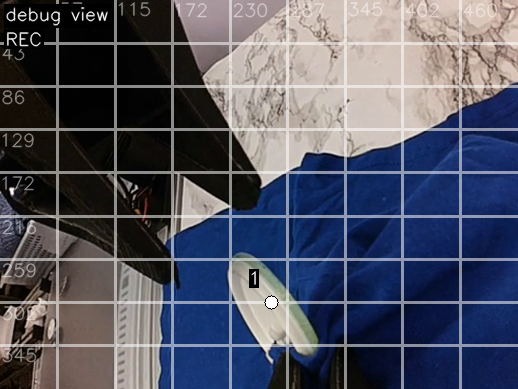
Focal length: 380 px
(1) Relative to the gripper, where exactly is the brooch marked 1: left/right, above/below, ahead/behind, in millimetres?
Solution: left by 9 mm, then up by 18 mm, then forward by 7 mm
